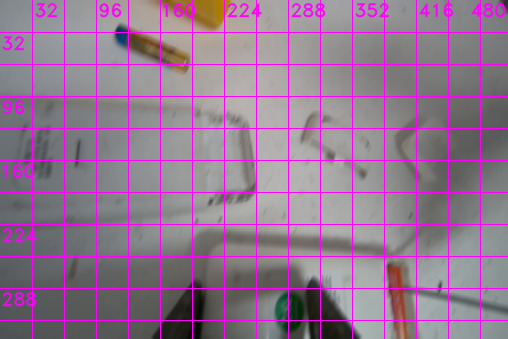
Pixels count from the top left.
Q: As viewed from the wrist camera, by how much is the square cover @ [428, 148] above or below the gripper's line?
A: 1 inch up
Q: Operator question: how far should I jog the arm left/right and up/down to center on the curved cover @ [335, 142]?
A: 2 inches right; 2 inches up
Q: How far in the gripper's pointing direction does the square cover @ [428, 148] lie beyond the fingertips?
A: ~4 inches
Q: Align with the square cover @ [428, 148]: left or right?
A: right
